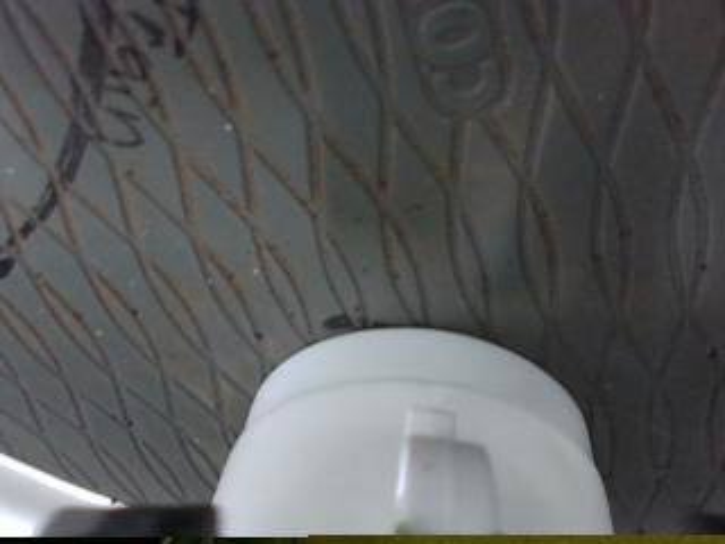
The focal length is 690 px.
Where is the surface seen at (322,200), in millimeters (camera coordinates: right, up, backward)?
(-7, 10, -98)

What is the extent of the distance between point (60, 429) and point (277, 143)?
8.7 cm

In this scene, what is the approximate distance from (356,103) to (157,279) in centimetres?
4.7

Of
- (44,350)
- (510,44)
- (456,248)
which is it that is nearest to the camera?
(510,44)

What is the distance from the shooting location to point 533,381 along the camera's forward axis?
11.1 centimetres

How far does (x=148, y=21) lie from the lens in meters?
0.083

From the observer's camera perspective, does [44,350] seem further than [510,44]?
Yes

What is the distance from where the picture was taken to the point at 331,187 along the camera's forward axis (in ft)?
0.314

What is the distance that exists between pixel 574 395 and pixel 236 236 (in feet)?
0.204

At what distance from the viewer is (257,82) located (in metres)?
0.086

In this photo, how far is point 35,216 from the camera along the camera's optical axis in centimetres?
10.5

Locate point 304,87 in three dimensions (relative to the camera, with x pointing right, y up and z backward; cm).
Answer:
(-0.9, 2.3, -8.6)

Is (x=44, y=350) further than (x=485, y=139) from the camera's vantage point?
Yes

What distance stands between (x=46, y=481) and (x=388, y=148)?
11.5 centimetres

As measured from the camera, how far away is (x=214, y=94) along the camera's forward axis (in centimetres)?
8.8

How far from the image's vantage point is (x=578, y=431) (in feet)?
0.373

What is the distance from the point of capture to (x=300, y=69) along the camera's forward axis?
8.4 cm

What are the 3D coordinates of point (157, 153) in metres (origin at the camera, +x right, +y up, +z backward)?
(-0.030, 0.016, -0.095)

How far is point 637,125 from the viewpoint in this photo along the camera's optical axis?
0.084 meters

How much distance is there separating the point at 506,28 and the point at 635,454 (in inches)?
3.33

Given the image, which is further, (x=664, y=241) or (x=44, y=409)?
(x=44, y=409)

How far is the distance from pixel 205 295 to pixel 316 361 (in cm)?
2.1

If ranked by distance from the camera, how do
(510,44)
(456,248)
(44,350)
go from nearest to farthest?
(510,44) → (456,248) → (44,350)
